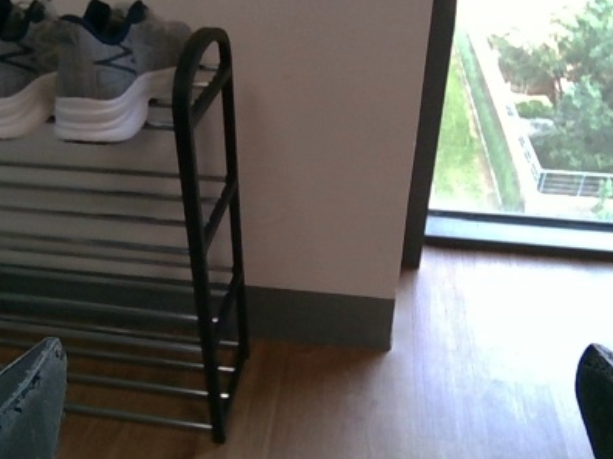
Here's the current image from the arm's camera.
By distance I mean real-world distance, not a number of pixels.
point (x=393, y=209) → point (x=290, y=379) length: 33.6 cm
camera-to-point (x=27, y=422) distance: 8.3 cm
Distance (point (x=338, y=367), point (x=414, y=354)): 13.3 cm
